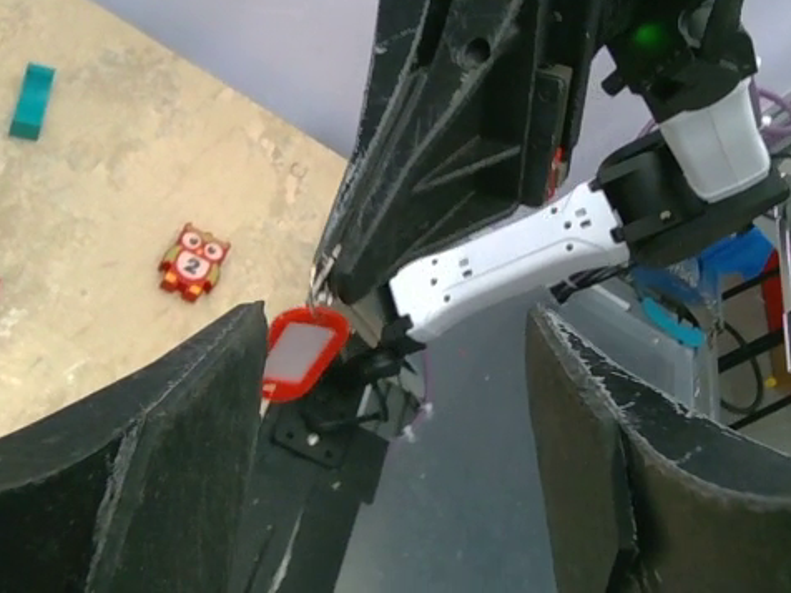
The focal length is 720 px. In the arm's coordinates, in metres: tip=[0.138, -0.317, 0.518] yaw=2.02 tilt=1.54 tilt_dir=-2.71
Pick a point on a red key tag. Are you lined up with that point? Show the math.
Red key tag: at (306, 331)
Where the gripper would land if lowered vertically: below the picture
Offset right in the picture ≈ 0.003 m
Offset up in the picture ≈ 0.027 m
Picture right, in the arm's axes = (cos(yaw), sin(yaw)) = (cos(2.02), sin(2.02)) = (-0.434, 0.901)
Picture up, in the arm's axes = (-sin(yaw), cos(yaw)) = (-0.901, -0.434)
Move = offset right × picture right + offset up × picture up = 0.003 × (-0.434, 0.901) + 0.027 × (-0.901, -0.434) = (-0.026, -0.009) m
Target = tip + move = (0.138, -0.317) + (-0.026, -0.009) = (0.112, -0.326) m
Length of the move = √((-0.026)² + (-0.009)²) = 0.028 m
Lined up (within 0.02 m)? 0.028 ≥ 0.02, so no
